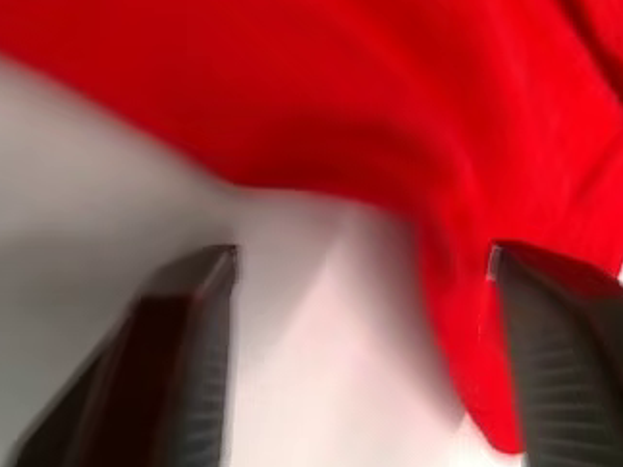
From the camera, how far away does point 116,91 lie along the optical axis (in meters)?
0.086

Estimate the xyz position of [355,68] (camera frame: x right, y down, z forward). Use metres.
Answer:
(0.006, -0.022, 0.098)

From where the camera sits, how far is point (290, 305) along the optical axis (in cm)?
10.5

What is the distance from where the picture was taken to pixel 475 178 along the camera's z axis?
121mm

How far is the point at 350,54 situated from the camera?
0.097 metres

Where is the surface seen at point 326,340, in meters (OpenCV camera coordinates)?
(0.002, 0.015, 0.111)

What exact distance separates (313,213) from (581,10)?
0.246 ft

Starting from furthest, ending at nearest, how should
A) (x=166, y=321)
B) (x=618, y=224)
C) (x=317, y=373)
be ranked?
(x=618, y=224), (x=317, y=373), (x=166, y=321)

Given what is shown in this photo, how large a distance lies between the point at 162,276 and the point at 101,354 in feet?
0.039

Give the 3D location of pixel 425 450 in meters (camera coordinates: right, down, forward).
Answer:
(0.020, 0.037, 0.132)

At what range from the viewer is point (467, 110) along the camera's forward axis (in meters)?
0.116

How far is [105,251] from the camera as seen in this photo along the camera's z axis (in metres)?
0.090

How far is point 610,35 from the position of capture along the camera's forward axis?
0.485ft

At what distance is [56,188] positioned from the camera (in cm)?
8.3

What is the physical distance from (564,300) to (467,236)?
0.043 meters

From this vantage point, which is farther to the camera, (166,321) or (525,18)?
(525,18)

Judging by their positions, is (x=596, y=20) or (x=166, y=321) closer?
(x=166, y=321)

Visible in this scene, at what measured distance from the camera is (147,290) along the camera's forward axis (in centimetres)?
7.5

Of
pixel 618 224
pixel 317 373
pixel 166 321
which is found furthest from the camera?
pixel 618 224

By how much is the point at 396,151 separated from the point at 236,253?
28 mm

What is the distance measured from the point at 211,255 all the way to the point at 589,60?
0.316 ft
